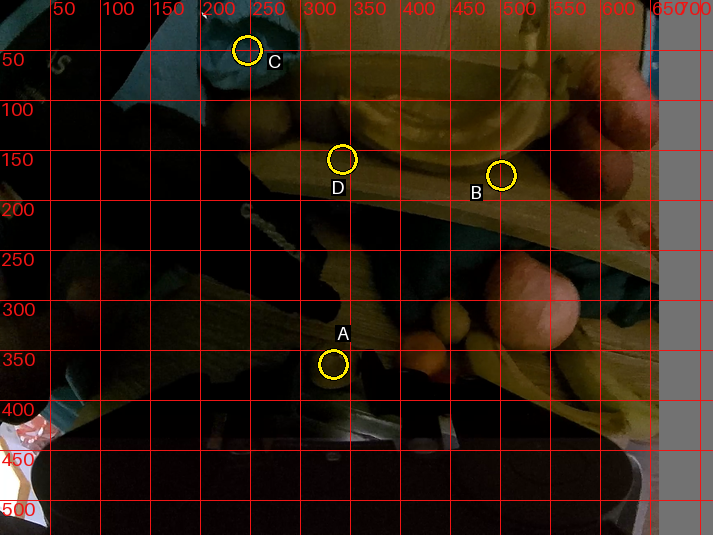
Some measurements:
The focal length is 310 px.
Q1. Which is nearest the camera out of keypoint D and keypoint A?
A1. Keypoint A.

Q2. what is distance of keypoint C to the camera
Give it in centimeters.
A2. Around 18.1 centimeters.

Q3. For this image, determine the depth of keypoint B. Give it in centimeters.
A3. Around 18.3 centimeters.

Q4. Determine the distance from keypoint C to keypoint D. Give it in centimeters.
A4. Around 12.2 centimeters.

